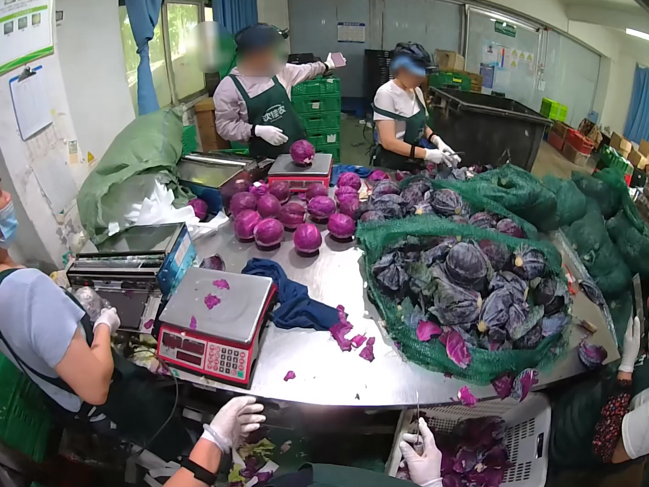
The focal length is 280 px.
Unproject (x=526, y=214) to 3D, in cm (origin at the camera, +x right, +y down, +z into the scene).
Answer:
(85.3, -11.8, 96.5)

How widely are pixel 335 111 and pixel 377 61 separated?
2647 millimetres

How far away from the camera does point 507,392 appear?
0.57 metres

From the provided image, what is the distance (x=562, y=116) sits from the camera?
12.000 ft

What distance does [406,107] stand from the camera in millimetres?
1330

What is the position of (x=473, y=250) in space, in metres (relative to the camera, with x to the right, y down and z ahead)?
(0.419, 0.021, 0.713)

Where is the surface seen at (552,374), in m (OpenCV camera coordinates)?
(0.699, 0.411, 0.582)

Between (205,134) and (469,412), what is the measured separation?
354.7 centimetres

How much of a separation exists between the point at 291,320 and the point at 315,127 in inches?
103.92

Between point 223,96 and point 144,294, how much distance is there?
1.04 metres

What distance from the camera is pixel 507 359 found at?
1.951 ft

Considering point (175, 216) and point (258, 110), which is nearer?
point (175, 216)

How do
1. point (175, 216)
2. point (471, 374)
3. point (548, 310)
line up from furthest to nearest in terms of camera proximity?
point (175, 216), point (548, 310), point (471, 374)

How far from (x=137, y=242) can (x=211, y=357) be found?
628mm

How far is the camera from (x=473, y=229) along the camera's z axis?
2.569 ft

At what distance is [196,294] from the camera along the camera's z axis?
74.2 centimetres

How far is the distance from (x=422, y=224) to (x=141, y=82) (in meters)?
2.47

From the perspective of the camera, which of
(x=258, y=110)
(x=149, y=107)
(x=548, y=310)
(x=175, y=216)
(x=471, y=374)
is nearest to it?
(x=471, y=374)

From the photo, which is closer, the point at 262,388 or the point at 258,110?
the point at 262,388

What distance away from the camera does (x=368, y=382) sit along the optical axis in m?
0.65

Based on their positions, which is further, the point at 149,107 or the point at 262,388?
the point at 149,107

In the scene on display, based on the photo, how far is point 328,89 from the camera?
282.8 centimetres

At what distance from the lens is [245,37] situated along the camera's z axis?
1.11 meters
